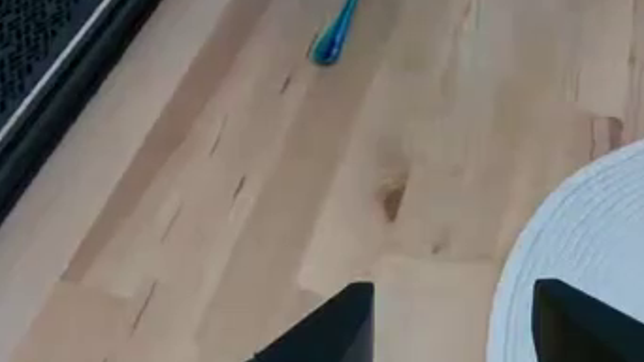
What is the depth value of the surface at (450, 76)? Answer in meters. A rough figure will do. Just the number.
0.43
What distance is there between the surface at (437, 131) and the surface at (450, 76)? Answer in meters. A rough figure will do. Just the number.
0.05
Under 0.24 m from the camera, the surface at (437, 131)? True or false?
false
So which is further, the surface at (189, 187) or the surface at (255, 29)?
surface at (255, 29)
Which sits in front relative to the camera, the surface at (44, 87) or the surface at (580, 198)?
surface at (580, 198)
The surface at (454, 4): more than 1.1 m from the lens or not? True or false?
false
